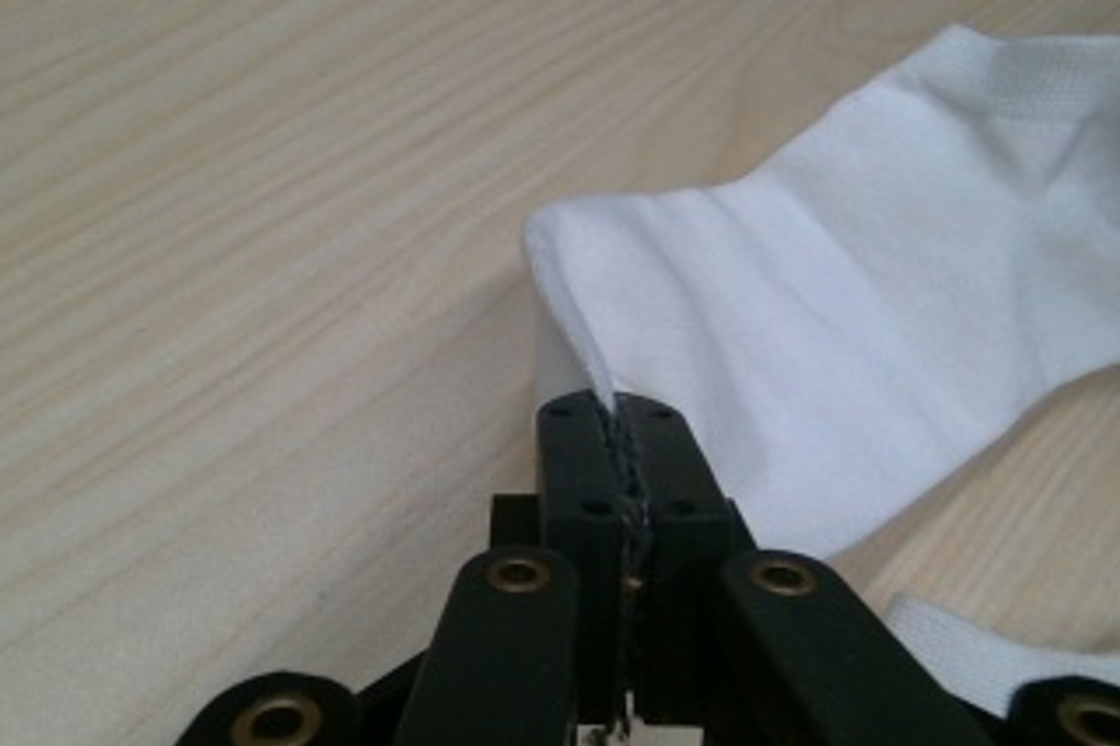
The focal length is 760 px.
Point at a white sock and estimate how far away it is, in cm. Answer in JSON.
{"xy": [855, 299], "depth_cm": 16.7}
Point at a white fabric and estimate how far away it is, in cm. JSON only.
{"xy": [978, 663], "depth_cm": 12.2}
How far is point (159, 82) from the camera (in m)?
0.191
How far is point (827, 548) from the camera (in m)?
0.134
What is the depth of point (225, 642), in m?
0.128
